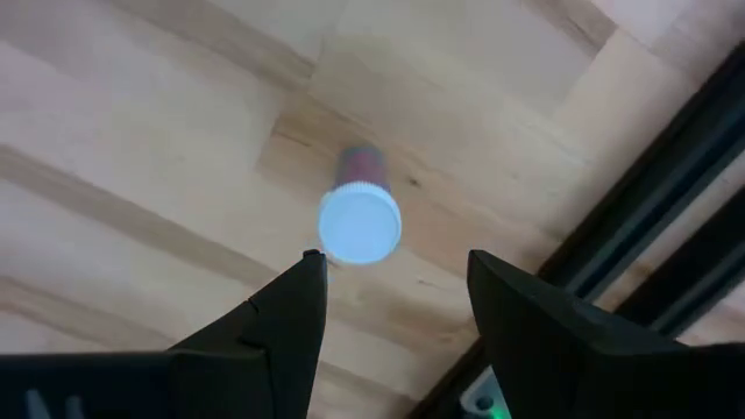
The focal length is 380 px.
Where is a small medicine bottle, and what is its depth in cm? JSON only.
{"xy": [360, 210], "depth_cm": 12.2}
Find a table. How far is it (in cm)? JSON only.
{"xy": [139, 139], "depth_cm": 17.3}
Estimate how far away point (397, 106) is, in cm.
16.7
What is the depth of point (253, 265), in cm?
19.9
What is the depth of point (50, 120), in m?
0.170
